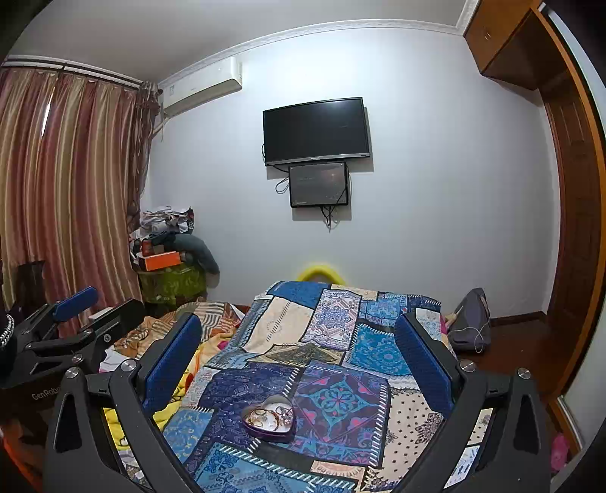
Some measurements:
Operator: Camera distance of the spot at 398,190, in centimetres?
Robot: 140.8 centimetres.
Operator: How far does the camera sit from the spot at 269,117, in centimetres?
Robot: 149.0 centimetres.
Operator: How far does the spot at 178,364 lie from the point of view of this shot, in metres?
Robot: 0.089 metres.
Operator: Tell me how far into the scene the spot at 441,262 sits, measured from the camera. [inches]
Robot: 55.1 inches.
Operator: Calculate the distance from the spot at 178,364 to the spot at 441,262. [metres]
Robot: 1.689 metres.
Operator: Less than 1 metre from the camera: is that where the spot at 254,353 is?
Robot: Yes.
